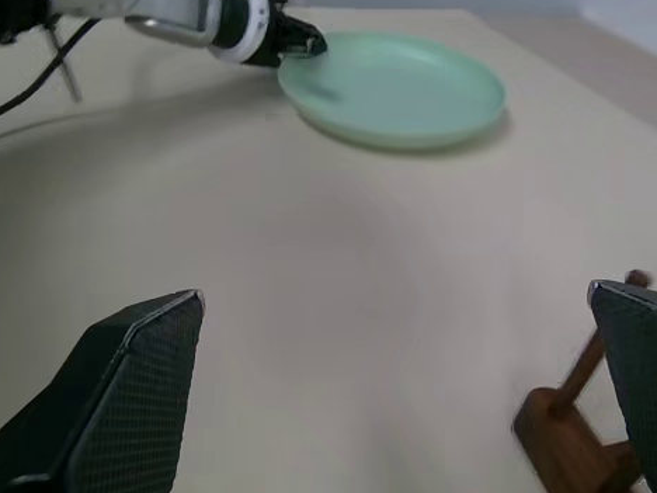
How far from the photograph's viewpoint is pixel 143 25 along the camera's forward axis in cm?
36.5

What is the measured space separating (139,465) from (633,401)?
7.5cm

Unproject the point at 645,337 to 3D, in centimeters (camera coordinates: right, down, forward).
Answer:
(4.8, 1.4, 8.2)

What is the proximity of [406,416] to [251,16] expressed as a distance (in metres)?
0.313

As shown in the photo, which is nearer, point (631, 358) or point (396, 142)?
point (631, 358)

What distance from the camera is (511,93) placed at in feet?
1.763

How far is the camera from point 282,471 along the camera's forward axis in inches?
8.50

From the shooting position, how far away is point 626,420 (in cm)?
8.9

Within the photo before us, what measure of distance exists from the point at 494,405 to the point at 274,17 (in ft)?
1.104

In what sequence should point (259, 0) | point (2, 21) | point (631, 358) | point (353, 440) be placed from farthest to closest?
point (259, 0) → point (2, 21) → point (353, 440) → point (631, 358)

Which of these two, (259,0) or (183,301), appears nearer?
(183,301)

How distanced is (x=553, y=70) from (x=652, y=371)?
59.6 cm

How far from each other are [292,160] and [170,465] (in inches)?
13.29

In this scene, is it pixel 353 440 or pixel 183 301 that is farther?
pixel 353 440

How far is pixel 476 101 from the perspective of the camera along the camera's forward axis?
0.497 meters

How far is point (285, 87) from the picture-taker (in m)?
0.446

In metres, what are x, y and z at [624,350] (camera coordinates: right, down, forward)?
(0.049, 0.017, 0.089)

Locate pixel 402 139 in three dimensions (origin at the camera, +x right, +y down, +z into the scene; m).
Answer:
(0.055, -0.080, 0.419)

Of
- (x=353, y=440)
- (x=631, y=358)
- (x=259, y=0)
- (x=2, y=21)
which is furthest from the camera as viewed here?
(x=259, y=0)

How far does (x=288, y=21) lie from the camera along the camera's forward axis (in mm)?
458

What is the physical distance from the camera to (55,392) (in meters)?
0.064

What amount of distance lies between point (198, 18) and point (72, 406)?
368mm

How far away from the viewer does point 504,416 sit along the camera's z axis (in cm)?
24.7
